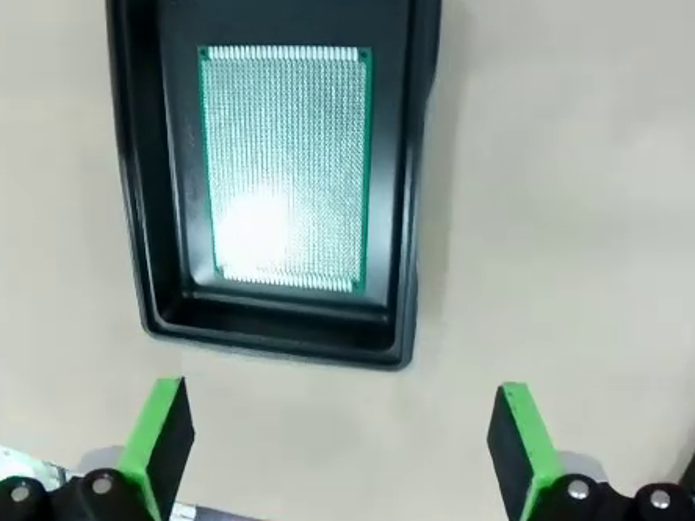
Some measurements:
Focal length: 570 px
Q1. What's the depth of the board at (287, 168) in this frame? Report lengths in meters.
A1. The depth is 0.259 meters.

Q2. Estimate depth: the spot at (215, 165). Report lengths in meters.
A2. It's about 0.264 meters away.

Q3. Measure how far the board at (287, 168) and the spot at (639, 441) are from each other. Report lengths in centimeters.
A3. Looks like 26.1 centimeters.

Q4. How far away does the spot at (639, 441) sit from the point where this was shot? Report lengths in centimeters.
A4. The spot at (639, 441) sits about 29.8 centimeters away.

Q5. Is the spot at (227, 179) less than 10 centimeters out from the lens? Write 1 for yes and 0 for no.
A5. 0

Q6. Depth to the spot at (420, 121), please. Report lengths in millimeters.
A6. Its depth is about 210 millimeters.

